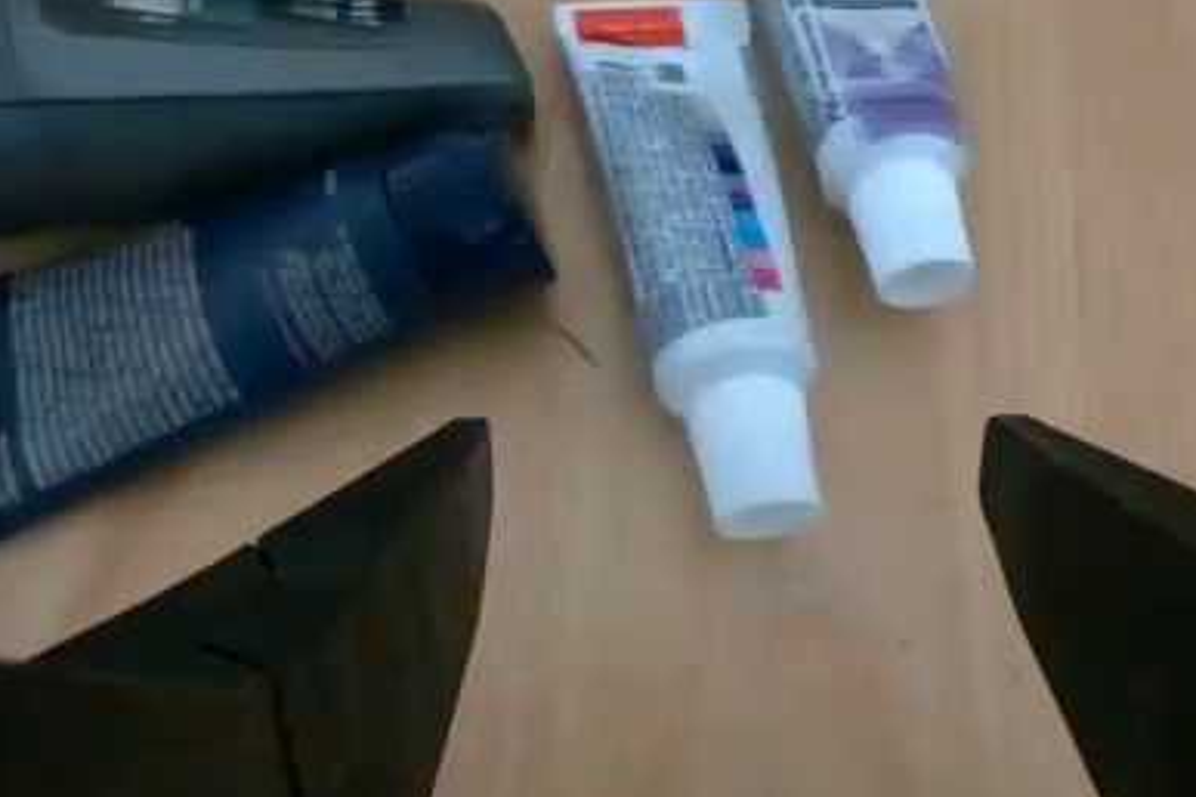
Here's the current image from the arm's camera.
**Question:** If a tool sweeps the white printed tube seen at (x=656, y=50) rightward in the camera image, does the white printed tube seen at (x=656, y=50) get closer to the dark blue tube seen at (x=134, y=344)?
**Answer:** No

**Question:** To switch this shot from landscape to portrait, suppose you rotate it a quarter turn to the right, clockwise. Would the white printed tube seen at (x=656, y=50) then sit below or above the dark blue tube seen at (x=134, y=344)?
**Answer:** Below

**Question:** Sweeping upward from the bottom border of the picture, would the white printed tube seen at (x=656, y=50) be reached before the dark blue tube seen at (x=134, y=344)?
**Answer:** No

**Question:** In a NumPy image array indexed as img[row, col] with row 0 at the top, is the row index of the dark blue tube seen at (x=134, y=344) smaller than that of the white printed tube seen at (x=656, y=50)?
**Answer:** No

